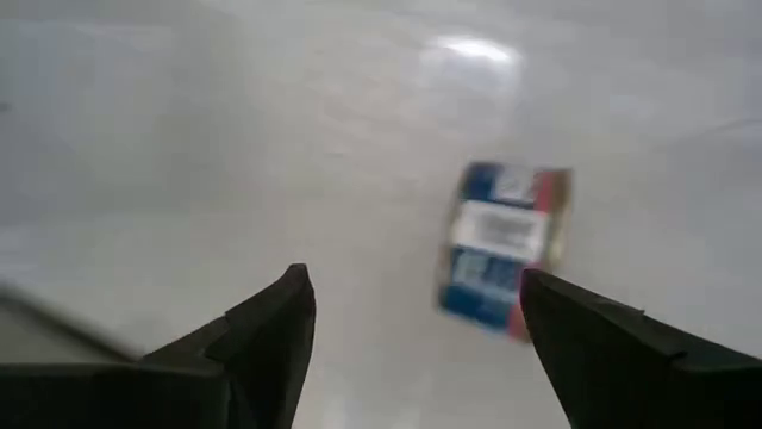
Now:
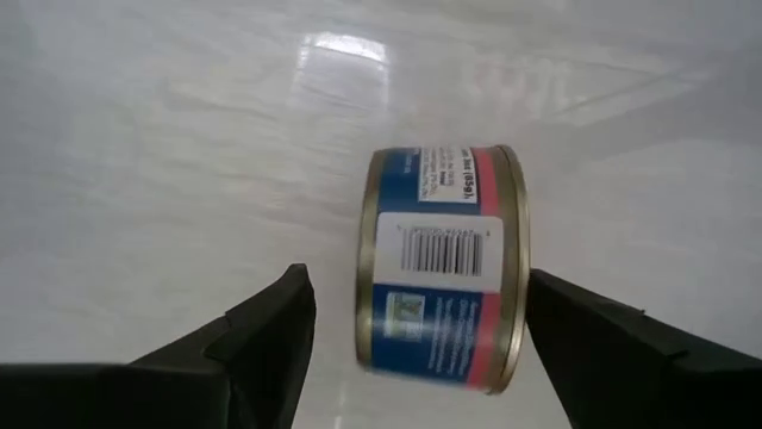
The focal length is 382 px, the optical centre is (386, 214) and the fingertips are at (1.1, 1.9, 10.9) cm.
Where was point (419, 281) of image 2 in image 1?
[485, 247]
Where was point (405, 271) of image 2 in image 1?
[476, 239]
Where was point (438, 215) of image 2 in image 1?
[505, 207]
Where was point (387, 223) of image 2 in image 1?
[469, 208]
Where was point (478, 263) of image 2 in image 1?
[526, 241]
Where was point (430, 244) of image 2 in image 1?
[496, 225]
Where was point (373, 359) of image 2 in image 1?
[443, 300]
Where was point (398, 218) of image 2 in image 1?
[477, 206]
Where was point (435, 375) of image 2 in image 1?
[485, 320]
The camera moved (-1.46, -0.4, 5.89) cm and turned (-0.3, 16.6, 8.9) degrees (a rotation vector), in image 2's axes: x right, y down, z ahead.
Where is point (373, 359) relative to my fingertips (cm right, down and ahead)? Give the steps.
Match in image 1: (443, 300)
Lens distortion: small
With the camera's turn undone = (443, 300) rotated by (0.3, -16.6, -8.9) degrees = (344, 296)
Shift in y = 296 - 359 = -63 px
Pixels from centre = 296 - 214 = 82 px
Depth = (focal length × move down - pixels from centre × move ahead) / shift = (382 × (-0.4) - 82 × 5.89) / (-63) = (-152.8 - 482.98) / (-63) = -635.78 / (-63) = 10.1 cm
Right of the camera = (x - centre x) × depth / focal length = (373 - 386) × 10.1 / 382 = -0.3 cm
Down from the camera = (y - centre y) × depth / focal length = (359 - 214) × 10.1 / 382 = 3.8 cm
From the fingertips = (right, down, depth) - fingertips = (-0.3, 3.8, 10.1) - (1.1, 1.9, 10.9) = (-1.4, 1.9, -0.8) cm
Would closing now pinch that exact spot? maybe
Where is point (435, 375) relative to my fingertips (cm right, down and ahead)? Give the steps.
Match in image 1: (485, 320)
Lens distortion: small
With the camera's turn undone = (485, 320) rotated by (0.3, -16.6, -8.9) degrees = (387, 306)
Shift in y = 306 - 375 = -69 px
Pixels from centre = 306 - 214 = 92 px
Depth = (focal length × move down - pixels from centre × move ahead) / shift = (382 × (-0.4) - 92 × 5.89) / (-69) = (-152.8 - 541.88) / (-69) = -694.68 / (-69) = 10.1 cm
Right of the camera = (x - centre x) × depth / focal length = (435 - 386) × 10.1 / 382 = 1.3 cm
Down from the camera = (y - centre y) × depth / focal length = (375 - 214) × 10.1 / 382 = 4.3 cm
From the fingertips = (right, down, depth) - fingertips = (1.3, 4.3, 10.1) - (1.1, 1.9, 10.9) = (0.2, 2.4, -0.8) cm
Would closing now pinch that exact spot? no
